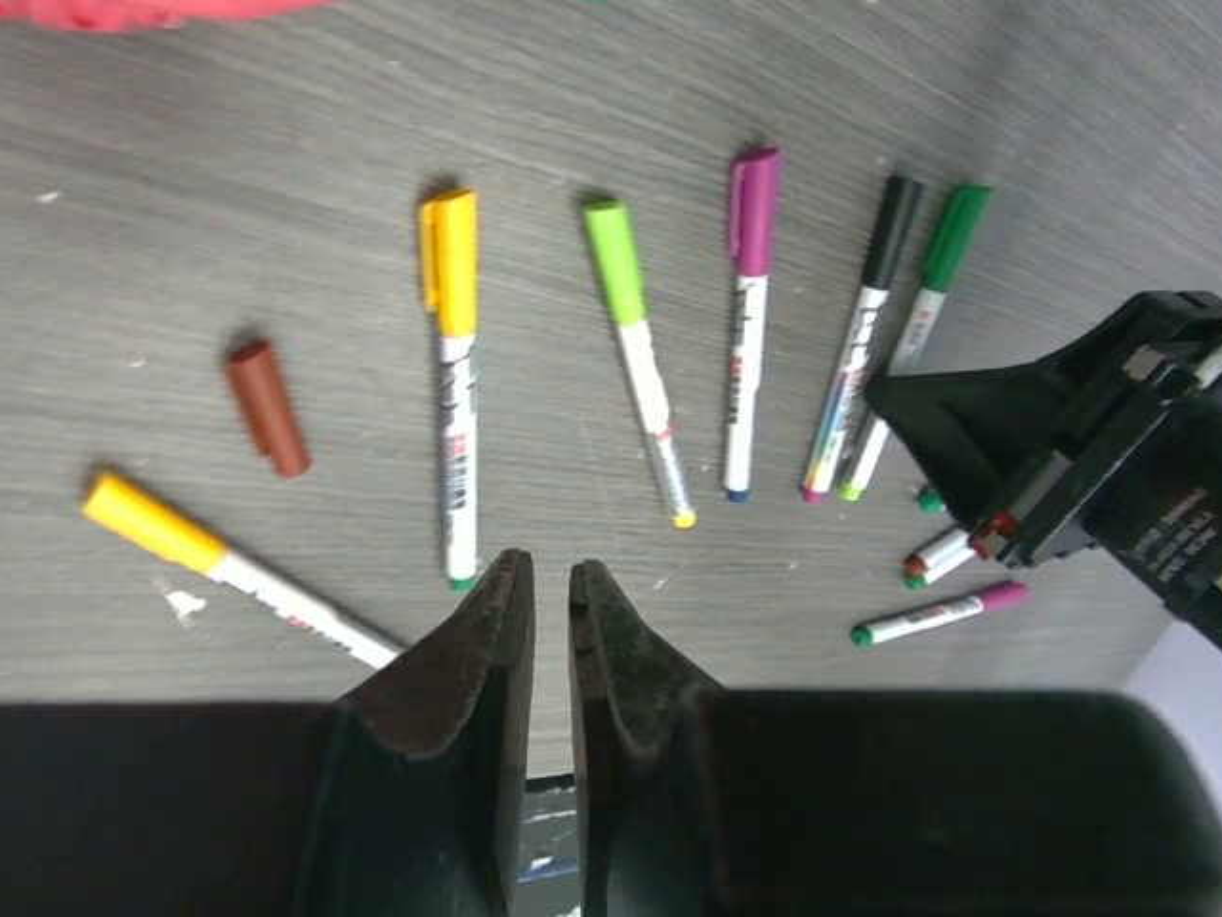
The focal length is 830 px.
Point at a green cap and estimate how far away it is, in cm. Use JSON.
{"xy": [604, 214], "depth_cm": 24.6}
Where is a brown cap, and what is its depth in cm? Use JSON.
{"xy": [254, 367], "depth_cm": 22.2}
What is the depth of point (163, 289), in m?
0.212
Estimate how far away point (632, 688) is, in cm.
8.2
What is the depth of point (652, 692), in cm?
8.1
